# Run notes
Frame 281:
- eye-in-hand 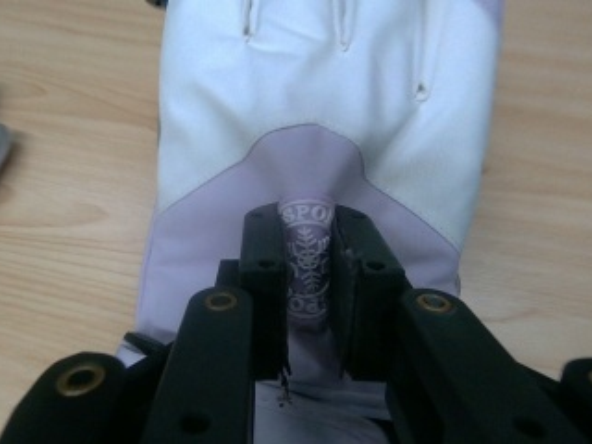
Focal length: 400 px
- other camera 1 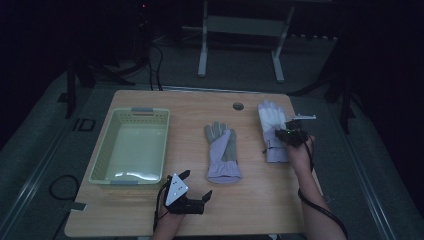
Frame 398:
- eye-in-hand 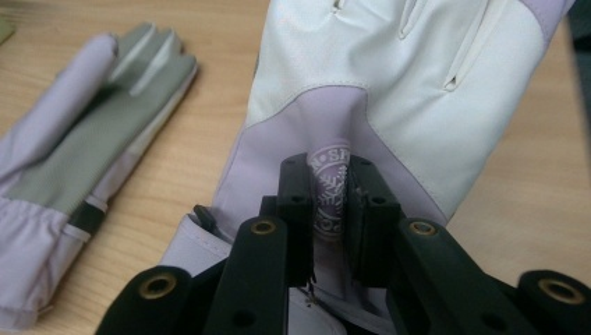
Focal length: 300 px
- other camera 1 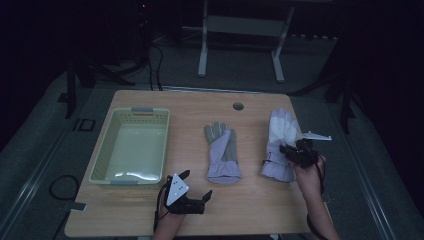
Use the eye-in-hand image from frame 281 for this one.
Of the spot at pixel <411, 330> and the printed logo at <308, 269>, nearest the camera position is the spot at pixel <411, 330>.
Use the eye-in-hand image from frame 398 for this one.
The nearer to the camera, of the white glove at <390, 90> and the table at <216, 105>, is the white glove.
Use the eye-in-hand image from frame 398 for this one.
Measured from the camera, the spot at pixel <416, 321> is 6.3 cm away.
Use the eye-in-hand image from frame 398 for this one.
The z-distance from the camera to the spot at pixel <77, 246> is 18.6 cm.
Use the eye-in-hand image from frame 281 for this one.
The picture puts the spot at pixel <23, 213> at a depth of 17.6 cm.
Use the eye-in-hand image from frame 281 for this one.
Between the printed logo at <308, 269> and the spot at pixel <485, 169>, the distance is 13.2 cm.
